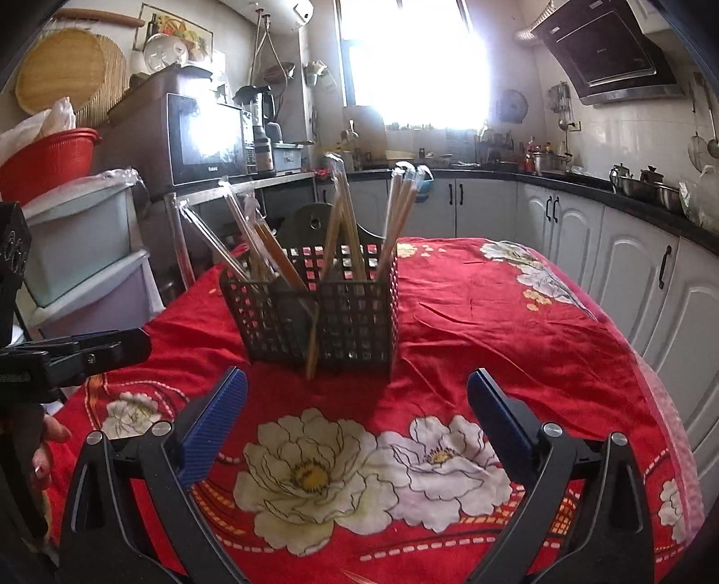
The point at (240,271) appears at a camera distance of 25.8 cm.
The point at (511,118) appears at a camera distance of 157.3 cm.
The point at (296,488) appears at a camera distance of 16.0 cm.
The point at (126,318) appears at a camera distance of 42.0 cm.
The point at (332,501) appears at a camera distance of 15.1 cm.
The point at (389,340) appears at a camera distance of 24.6 cm.
